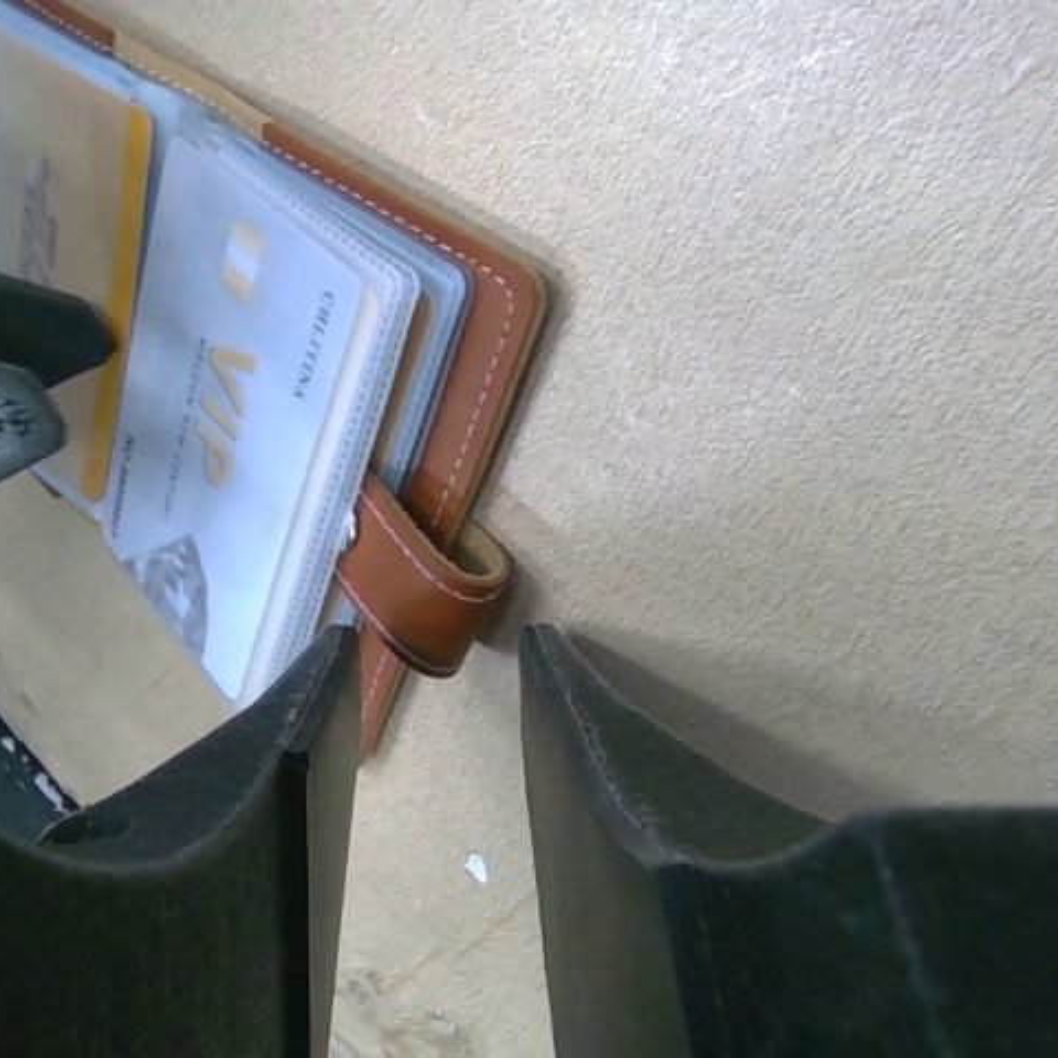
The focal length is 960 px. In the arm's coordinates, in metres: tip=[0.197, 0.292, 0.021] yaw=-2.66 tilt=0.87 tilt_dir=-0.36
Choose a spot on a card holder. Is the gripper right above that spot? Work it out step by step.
Card holder: at (419, 578)
Where the gripper would land: (437, 642)
Error right in the picture: about -0.001 m
Error up in the picture: about 0.011 m
Picture right, in the arm's axes = (cos(yaw), sin(yaw)) = (cos(-2.66), sin(-2.66)) = (-0.886, -0.463)
Picture up, in the arm's axes = (-sin(yaw), cos(yaw)) = (0.463, -0.886)
Move = error right * picture right + error up * picture up = -0.001 * (-0.886, -0.463) + 0.011 * (0.463, -0.886) = (0.006, -0.009) m
Goal = tip + move = (0.197, 0.292) + (0.006, -0.009) = (0.203, 0.283) m
Length of the move = sqrt(0.006^2 + (-0.009)^2) = 0.011 m
Lined up (within 0.02 m)? 0.011 < 0.02, so yes
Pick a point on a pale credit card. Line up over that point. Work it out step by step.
Pale credit card: at (252, 296)
Where the gripper would land: (437, 642)
Error right in the picture: about -0.035 m
Error up in the picture: about 0.051 m
Picture right, in the arm's axes = (cos(yaw), sin(yaw)) = (cos(-2.66), sin(-2.66)) = (-0.886, -0.463)
Picture up, in the arm's axes = (-sin(yaw), cos(yaw)) = (0.463, -0.886)
Move = error right * picture right + error up * picture up = -0.035 * (-0.886, -0.463) + 0.051 * (0.463, -0.886) = (0.055, -0.029) m
Goal = tip + move = (0.197, 0.292) + (0.055, -0.029) = (0.252, 0.263) m
Length of the move = sqrt(0.055^2 + (-0.029)^2) = 0.062 m
Already lined up (within 0.02 m)? 0.062 >= 0.02, so no
